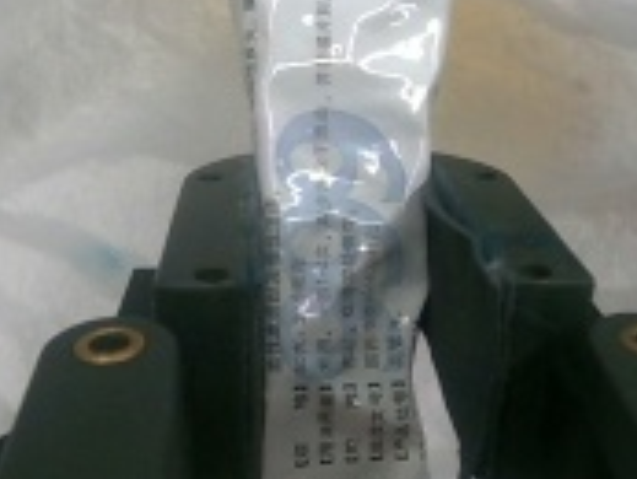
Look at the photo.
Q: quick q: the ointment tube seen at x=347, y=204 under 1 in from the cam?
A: No.
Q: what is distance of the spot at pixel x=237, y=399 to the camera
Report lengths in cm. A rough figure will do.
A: Approximately 8 cm.
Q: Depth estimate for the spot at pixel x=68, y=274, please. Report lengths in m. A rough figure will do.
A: Approximately 0.18 m.
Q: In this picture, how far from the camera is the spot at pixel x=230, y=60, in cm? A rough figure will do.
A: Approximately 23 cm.
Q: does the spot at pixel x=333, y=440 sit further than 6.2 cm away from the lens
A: Yes.
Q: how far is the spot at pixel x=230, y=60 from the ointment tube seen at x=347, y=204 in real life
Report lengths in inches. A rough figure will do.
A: Approximately 6 in.
